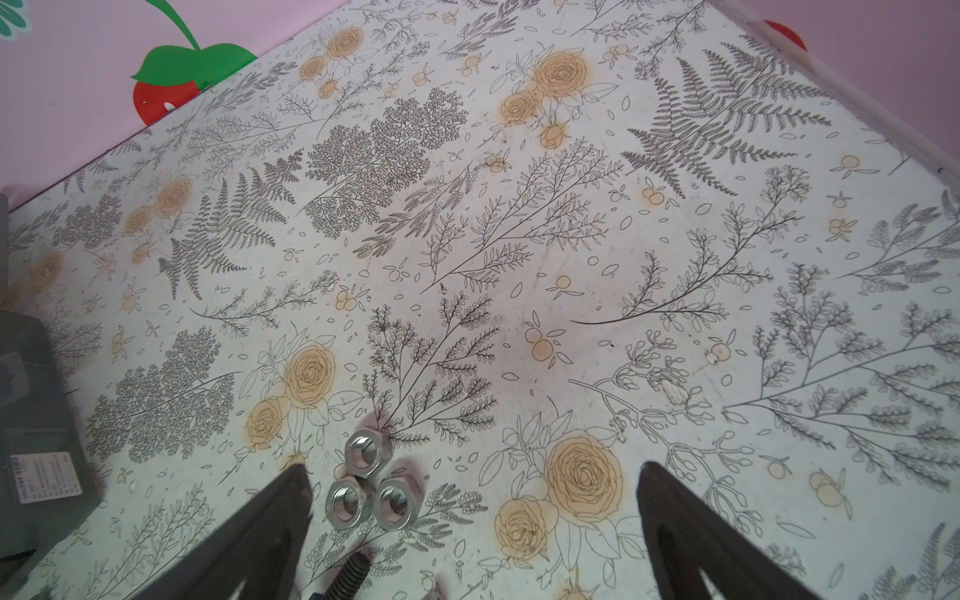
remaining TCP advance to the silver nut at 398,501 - 5.9 cm
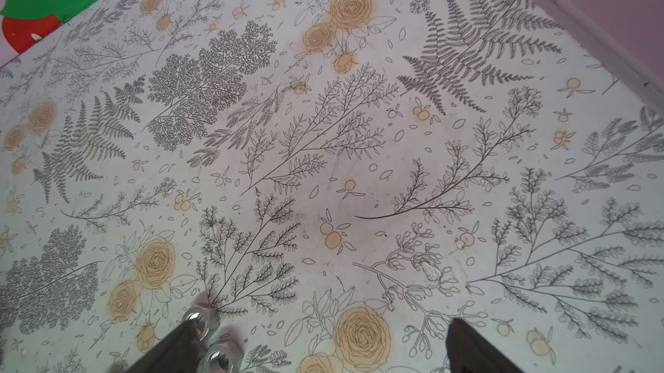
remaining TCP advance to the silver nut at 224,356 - 5.7 cm
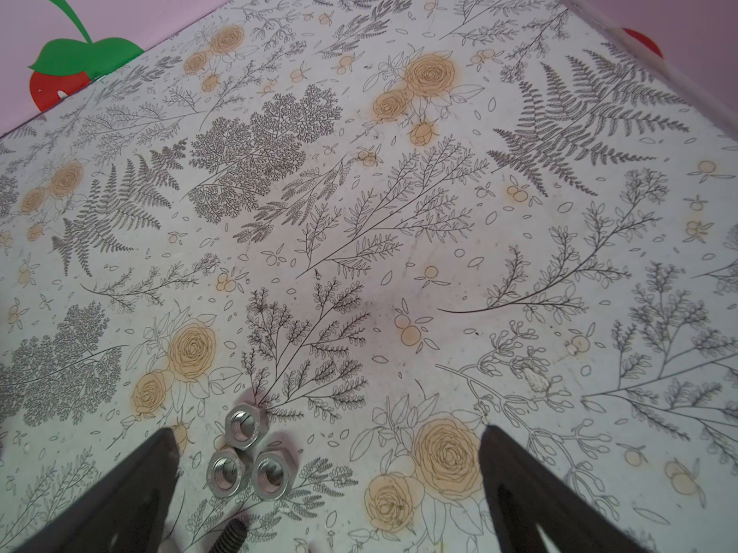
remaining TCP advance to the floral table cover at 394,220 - 15.9 cm
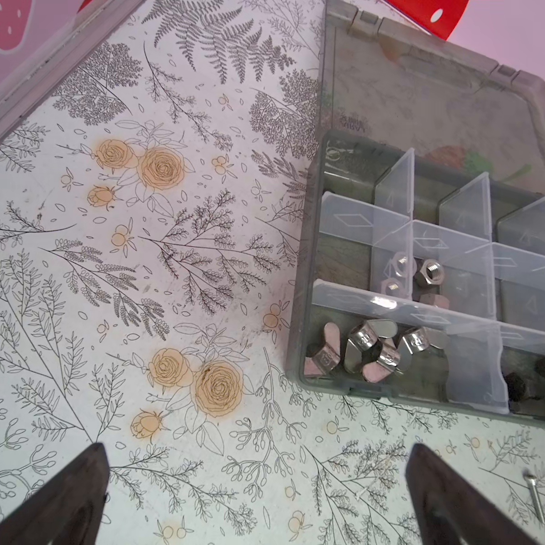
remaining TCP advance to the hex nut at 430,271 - 19.7 cm
